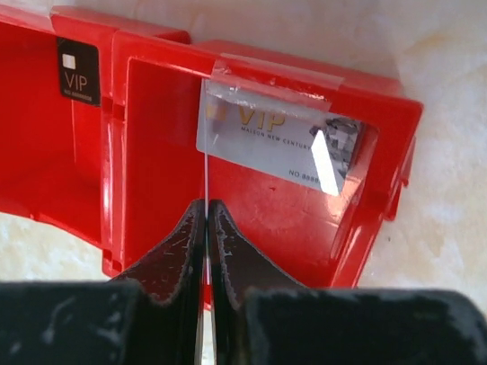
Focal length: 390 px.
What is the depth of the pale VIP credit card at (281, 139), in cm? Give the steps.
Actual span: about 8.4 cm
Opposite edges: (200, 116), (351, 159)
Span in the image = sqrt((351 - 200)^2 + (159 - 116)^2) = 157 px
Distance = focal length * actual span / span in the image = 390 * 8.4 / 157 = 20.9 cm
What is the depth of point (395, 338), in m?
0.03
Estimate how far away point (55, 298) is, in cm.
3.2
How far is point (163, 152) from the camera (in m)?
0.20
